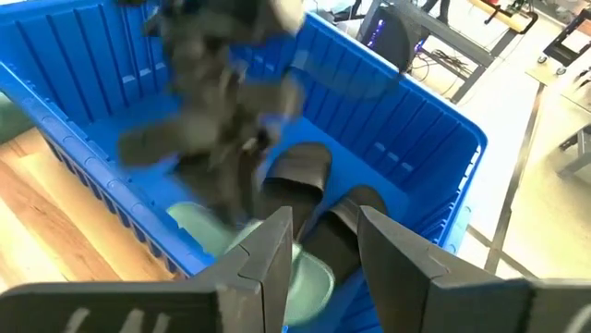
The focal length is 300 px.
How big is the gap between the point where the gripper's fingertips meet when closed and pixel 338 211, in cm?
38.1

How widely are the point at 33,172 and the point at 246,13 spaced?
41.1 centimetres

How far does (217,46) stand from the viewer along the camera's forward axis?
27.7 centimetres

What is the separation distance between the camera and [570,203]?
2798 millimetres

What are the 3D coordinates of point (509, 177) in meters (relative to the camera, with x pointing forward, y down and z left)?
(2.807, 0.086, -1.968)

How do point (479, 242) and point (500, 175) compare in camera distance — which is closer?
point (479, 242)

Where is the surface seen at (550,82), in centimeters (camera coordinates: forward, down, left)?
(449.4, -128.5, -378.3)

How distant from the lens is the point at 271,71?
2.124 feet

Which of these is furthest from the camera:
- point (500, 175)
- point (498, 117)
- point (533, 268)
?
point (498, 117)

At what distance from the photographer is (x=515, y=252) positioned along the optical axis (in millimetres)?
2193

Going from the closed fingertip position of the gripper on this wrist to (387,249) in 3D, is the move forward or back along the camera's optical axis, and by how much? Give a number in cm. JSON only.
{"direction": "back", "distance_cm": 3.0}

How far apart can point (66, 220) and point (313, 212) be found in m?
0.36

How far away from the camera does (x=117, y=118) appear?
20.81 inches

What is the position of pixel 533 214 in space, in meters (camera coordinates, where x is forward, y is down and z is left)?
(2.554, 0.396, -1.999)

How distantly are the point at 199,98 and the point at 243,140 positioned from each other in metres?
0.06

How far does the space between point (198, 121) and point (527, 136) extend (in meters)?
4.14

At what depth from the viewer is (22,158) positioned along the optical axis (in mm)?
449

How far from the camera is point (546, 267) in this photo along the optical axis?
218.2 centimetres

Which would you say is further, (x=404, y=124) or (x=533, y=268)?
(x=533, y=268)

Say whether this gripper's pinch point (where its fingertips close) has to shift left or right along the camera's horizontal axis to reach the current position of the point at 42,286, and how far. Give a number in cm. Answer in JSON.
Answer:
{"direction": "left", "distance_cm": 4.1}

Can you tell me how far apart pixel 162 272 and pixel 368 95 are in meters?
0.45

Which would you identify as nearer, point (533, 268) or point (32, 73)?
point (32, 73)

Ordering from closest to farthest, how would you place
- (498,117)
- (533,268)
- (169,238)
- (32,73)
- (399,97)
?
(169,238) → (32,73) → (399,97) → (533,268) → (498,117)

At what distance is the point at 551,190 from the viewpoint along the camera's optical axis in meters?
2.86

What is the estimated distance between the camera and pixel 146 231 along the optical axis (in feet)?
0.81

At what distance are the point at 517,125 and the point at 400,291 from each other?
429.9 centimetres

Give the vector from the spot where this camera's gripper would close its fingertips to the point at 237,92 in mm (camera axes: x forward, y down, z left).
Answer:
(161, -86, 67)
